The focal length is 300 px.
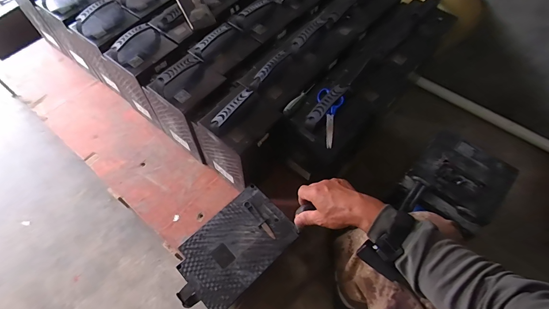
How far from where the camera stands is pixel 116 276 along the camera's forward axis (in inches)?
34.70

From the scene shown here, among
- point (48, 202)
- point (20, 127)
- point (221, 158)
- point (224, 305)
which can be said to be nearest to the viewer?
point (224, 305)

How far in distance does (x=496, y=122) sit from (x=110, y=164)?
1.366m

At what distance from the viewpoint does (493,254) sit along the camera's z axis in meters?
0.926

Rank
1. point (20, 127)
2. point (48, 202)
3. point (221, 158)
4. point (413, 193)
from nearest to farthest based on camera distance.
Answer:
1. point (413, 193)
2. point (221, 158)
3. point (48, 202)
4. point (20, 127)

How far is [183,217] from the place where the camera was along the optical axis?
86.4cm

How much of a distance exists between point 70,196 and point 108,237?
0.681ft

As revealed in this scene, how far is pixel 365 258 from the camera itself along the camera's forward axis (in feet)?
1.634

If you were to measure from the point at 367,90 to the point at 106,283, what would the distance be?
908 mm

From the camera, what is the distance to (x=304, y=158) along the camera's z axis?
0.838m

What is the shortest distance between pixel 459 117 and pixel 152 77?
1.160 metres

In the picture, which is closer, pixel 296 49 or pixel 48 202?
pixel 296 49

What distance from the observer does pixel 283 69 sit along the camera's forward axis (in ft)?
2.565

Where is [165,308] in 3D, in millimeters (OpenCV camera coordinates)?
(-315, 446, 857)

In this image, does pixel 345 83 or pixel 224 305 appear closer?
pixel 224 305

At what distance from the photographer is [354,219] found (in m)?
0.480

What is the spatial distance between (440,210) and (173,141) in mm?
767

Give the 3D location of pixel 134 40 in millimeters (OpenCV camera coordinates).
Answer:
(-386, -311, 823)

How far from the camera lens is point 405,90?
1252 millimetres

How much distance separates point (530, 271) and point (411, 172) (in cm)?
57.7

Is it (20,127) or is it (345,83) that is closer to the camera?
(345,83)

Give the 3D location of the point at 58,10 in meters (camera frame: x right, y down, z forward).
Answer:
(-0.654, -0.436, 0.902)

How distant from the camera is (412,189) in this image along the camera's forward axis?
2.307 feet
